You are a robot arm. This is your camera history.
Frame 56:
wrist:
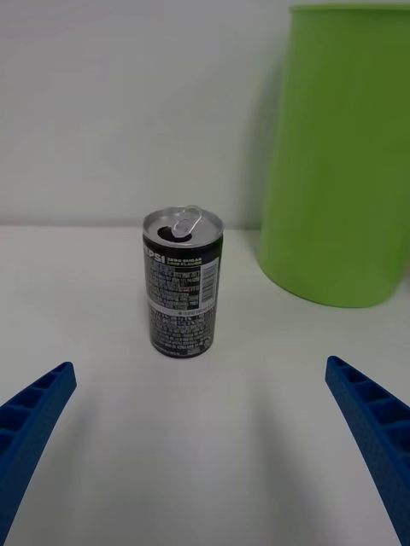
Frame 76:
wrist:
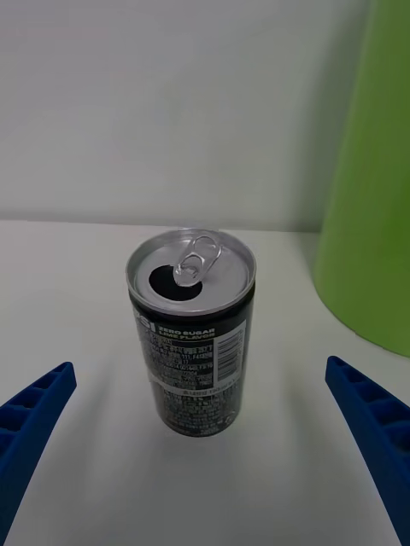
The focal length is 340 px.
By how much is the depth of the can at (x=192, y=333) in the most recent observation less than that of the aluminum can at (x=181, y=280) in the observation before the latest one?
0.088 meters

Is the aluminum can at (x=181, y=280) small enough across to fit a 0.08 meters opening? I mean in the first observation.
Yes

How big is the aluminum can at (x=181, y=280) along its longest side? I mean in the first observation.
0.113 meters

